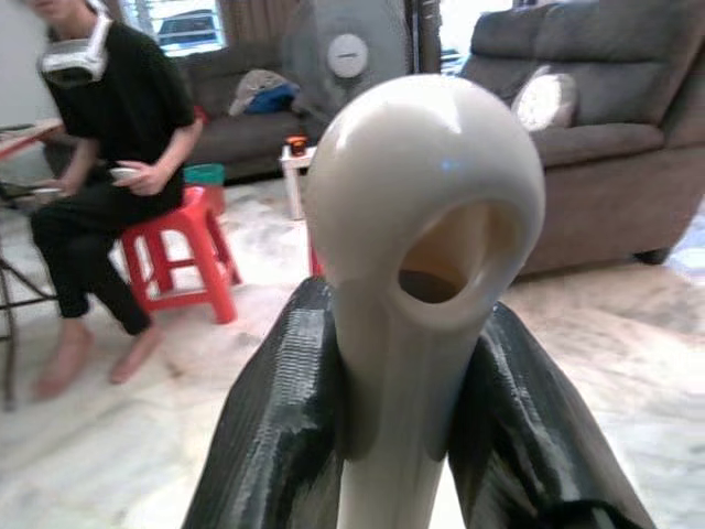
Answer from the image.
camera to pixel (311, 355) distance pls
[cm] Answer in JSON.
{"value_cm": 6.7}
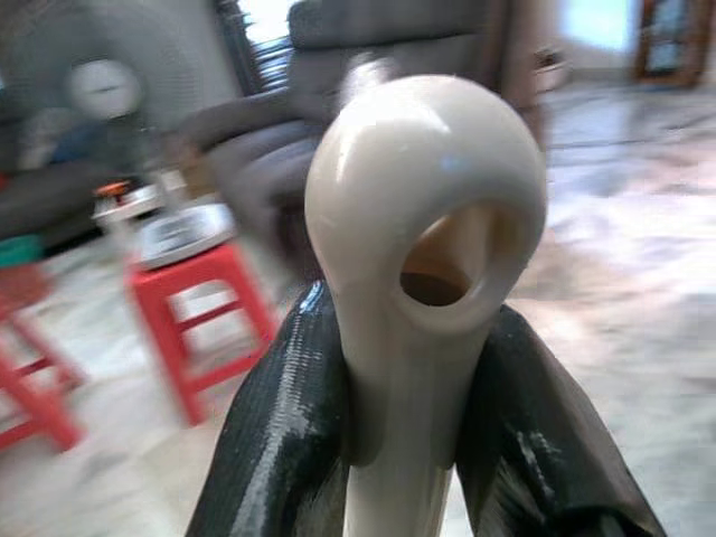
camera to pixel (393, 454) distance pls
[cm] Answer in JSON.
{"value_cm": 7.6}
